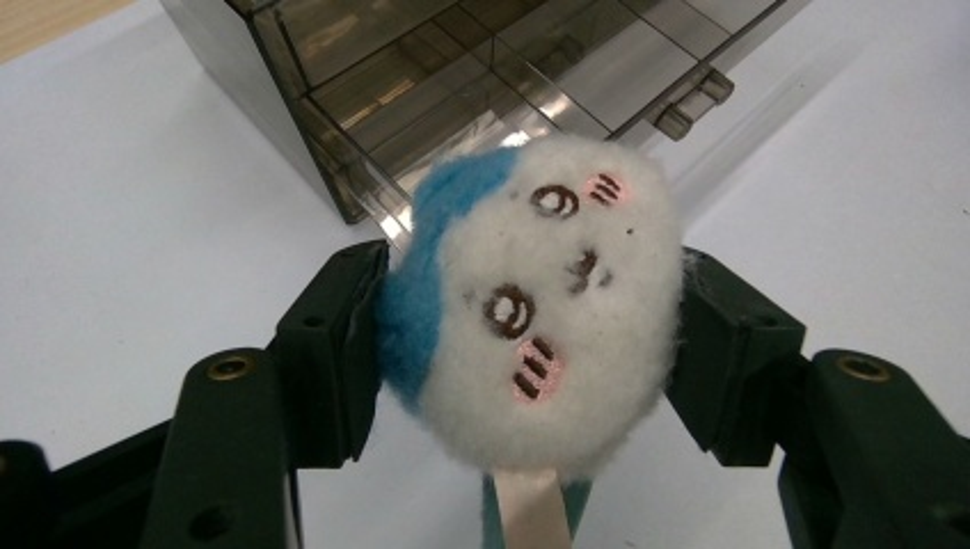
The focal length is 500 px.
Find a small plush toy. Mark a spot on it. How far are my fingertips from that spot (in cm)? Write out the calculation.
Where the fingertips would meet: at (529, 283), depth ≈ 11.2 cm
Small plush toy: at (529, 293), depth ≈ 6.9 cm
Ahead = object depth - fingertip depth = 6.9 - 11.2 = -4.3 cm
Right of the fingertips ≈ -0.4 cm
Down from the fingertips ≈ 0.1 cm
Distance = √(ahead² + right² + down²) = √((-4.3)² + (-0.4)² + 0.1²) = 4.3 cm
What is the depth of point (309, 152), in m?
0.171
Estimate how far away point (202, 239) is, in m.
0.213
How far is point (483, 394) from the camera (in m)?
0.068
